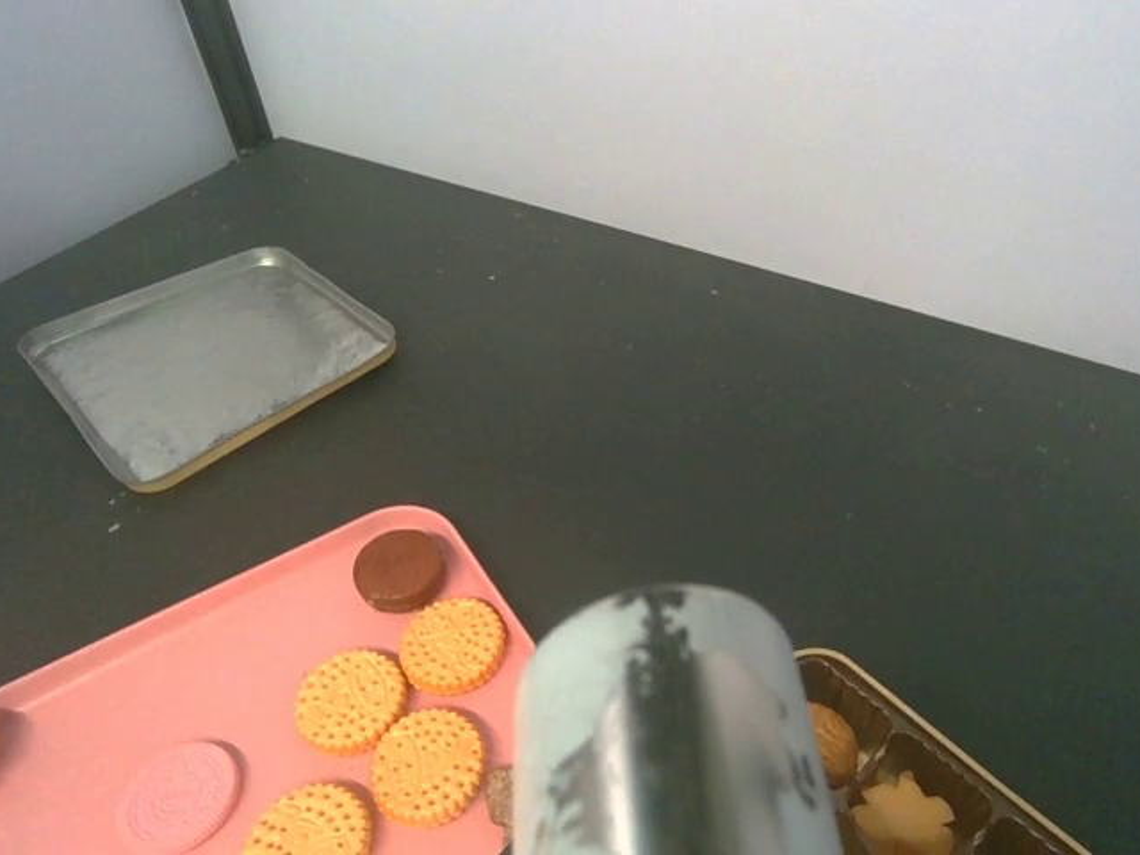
For a vector drawn from the pink cookie seen at (184, 791) to the brown cookie seen at (399, 561) in image coordinates, does its horizontal component point left or right?
A: left B: right

B

If tape were laid horizontally from the left edge of the picture, which would it reach only using more tape, the pink cookie seen at (184, 791) or the brown cookie seen at (399, 561)?
A: the pink cookie B: the brown cookie

B

If the goal is to get the pink tray seen at (189, 675) nearer the photo's vertical midline, should I tap its right or left side?
A: left B: right

A

